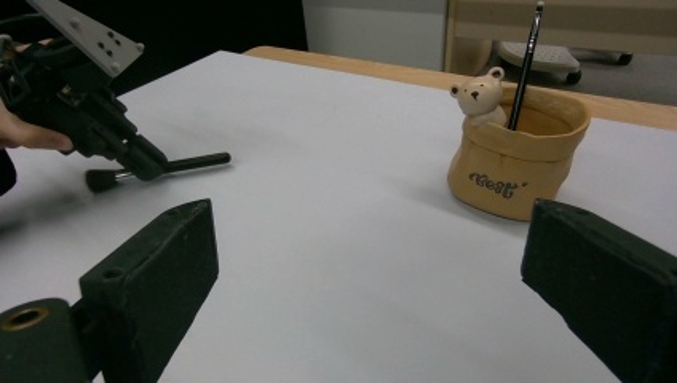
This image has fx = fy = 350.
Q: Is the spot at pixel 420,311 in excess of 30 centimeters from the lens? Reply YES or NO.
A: NO
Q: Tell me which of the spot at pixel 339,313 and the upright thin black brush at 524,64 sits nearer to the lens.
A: the spot at pixel 339,313
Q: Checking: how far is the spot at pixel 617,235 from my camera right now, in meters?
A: 0.073 meters
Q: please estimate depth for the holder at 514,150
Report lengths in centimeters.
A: 22.4 centimeters
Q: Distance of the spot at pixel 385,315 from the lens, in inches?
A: 8.5 inches
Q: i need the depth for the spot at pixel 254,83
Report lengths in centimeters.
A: 52.9 centimeters
